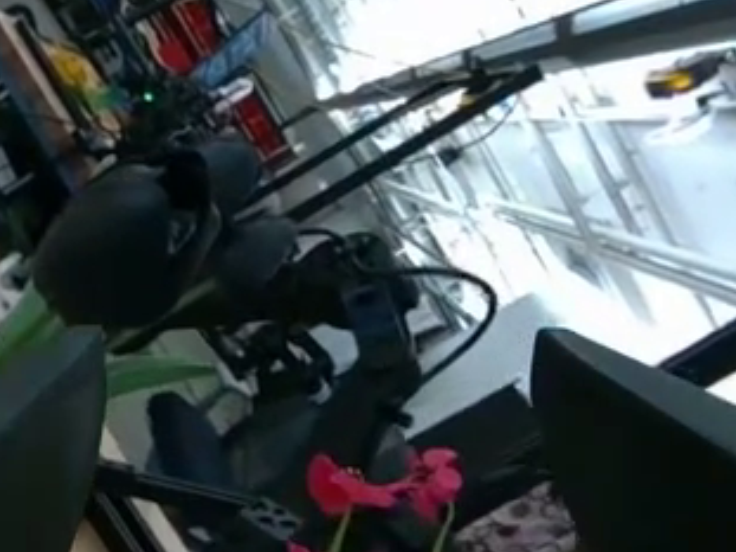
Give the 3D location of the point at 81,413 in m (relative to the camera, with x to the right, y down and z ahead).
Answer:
(-0.035, 0.017, 0.090)

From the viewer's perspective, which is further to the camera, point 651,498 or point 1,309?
point 1,309

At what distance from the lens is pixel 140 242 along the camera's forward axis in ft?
0.500

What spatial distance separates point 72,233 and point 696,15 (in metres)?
2.166

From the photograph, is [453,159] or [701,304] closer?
[701,304]

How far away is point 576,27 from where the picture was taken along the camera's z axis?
2.600 m

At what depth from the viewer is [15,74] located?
1561 millimetres

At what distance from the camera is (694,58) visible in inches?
130.76

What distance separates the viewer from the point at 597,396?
3.67 inches

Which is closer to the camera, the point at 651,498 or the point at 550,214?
the point at 651,498

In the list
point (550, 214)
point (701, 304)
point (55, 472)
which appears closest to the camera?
point (55, 472)

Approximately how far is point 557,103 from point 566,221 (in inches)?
34.75

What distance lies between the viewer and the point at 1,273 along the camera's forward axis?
78.0 cm

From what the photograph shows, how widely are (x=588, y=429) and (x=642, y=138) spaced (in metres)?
4.257

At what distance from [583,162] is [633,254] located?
62.6 cm

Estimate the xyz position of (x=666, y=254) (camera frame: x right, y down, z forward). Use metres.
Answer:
(1.556, -0.121, 4.313)

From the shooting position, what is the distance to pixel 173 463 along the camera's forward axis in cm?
223.0

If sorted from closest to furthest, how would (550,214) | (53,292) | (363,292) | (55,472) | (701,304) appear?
(55,472)
(53,292)
(363,292)
(701,304)
(550,214)

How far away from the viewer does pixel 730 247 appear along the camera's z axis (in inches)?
156.36

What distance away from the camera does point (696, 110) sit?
3.610 m

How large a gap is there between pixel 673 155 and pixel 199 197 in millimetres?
4231

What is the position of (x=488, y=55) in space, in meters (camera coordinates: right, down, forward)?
(0.495, -0.924, 3.264)

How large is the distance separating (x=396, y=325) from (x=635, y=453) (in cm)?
51.6
